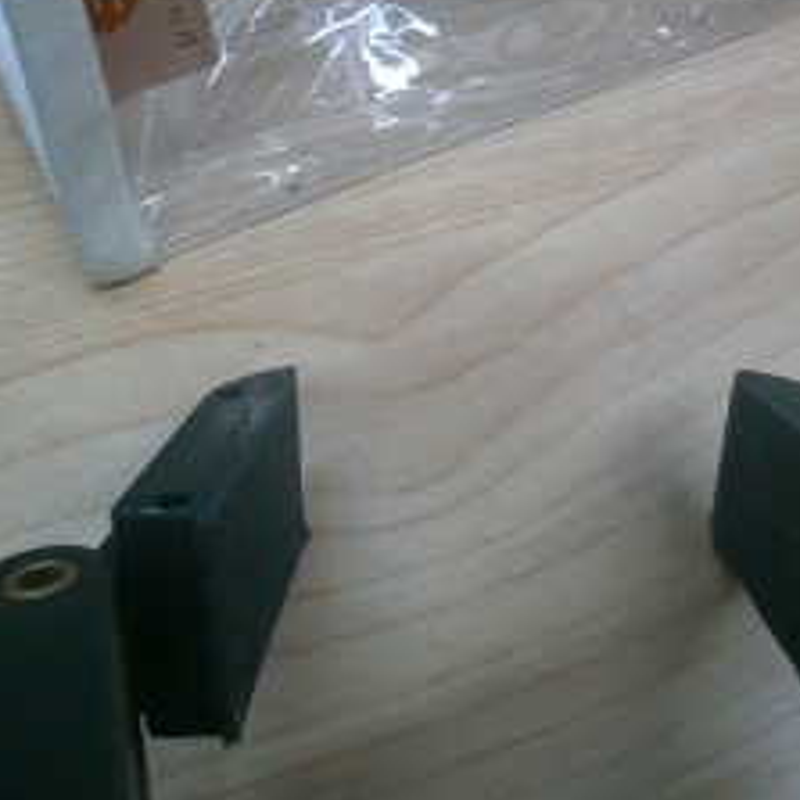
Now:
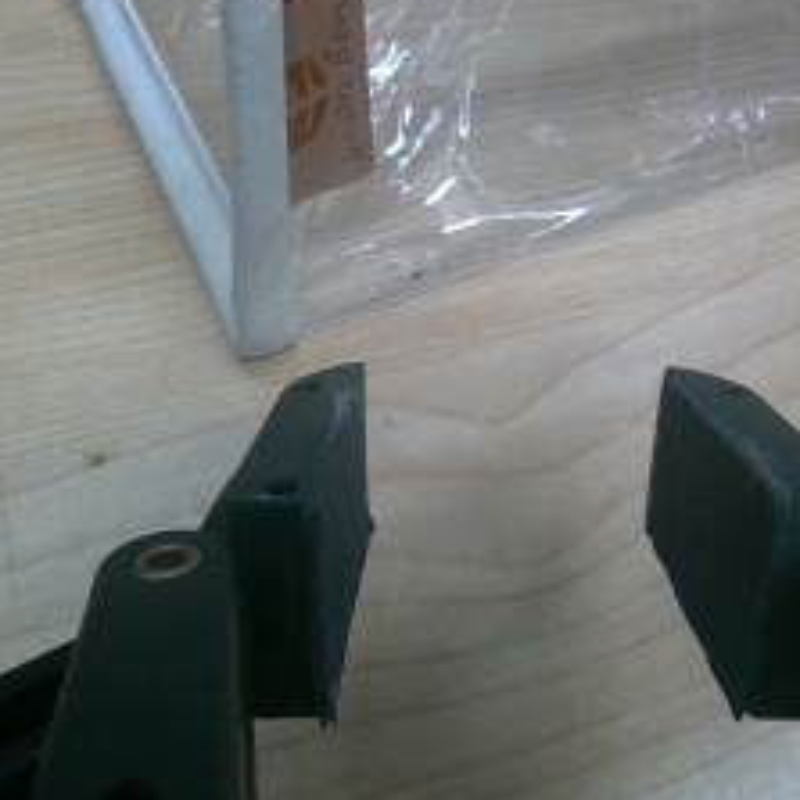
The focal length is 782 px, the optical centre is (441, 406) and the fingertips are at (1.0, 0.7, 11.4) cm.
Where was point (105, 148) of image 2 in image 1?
out of view
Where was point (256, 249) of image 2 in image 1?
[73, 148]
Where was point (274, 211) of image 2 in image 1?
[88, 103]
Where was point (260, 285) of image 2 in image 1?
[91, 194]
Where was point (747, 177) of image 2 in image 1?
[665, 64]
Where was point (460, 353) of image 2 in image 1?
[340, 267]
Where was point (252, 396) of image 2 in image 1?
[110, 324]
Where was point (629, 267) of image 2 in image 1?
[531, 165]
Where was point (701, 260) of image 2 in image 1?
[614, 153]
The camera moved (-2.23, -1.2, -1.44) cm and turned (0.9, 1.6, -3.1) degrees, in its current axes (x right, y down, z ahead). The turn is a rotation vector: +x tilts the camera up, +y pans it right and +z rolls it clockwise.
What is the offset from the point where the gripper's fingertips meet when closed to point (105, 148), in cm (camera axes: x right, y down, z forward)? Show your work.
Same point in image 1: out of view, so can't triangulate
Estimated depth ≈ 15.9 cm
Right of the camera = (x − centre x) × depth / focal length = (105 − 441) × 15.9 / 782 = -6.8 cm
Down from the camera = (y − centre y) × depth / focal length = (148 − 406) × 15.9 / 782 = -5.2 cm
Offset = (right, down, depth) − fingertips = (-6.8, -5.2, 15.9) − (1.0, 0.7, 11.4) = (-7.8, -5.9, 4.5) cm
Between the fingers? no
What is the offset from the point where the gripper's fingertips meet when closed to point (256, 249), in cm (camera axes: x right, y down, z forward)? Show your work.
Same point in image 1: (73, 148)
Lens distortion: small
Without the rotation = (73, 148) rotated by (-0.9, -1.6, 3.1) degrees = (62, 138)
Shift in x = 62 − 256 = -194 px
Pixels from centre = 62 − 441 = -379 px
Depth = (focal length × move right − pixels from centre × move ahead) / shift = (782 × (-2.23) − (-379) × (-1.44)) / (-194) = (-1743.86 − 545.76) / (-194) = -2289.62 / (-194) = 11.8 cm
Right of the camera = (x − centre x) × depth / focal length = (256 − 441) × 11.8 / 782 = -2.8 cm
Down from the camera = (y − centre y) × depth / focal length = (249 − 406) × 11.8 / 782 = -2.4 cm
Offset = (right, down, depth) − fingertips = (-2.8, -2.4, 11.8) − (1.0, 0.7, 11.4) = (-3.8, -3.1, 0.4) cm
Between the fingers? no
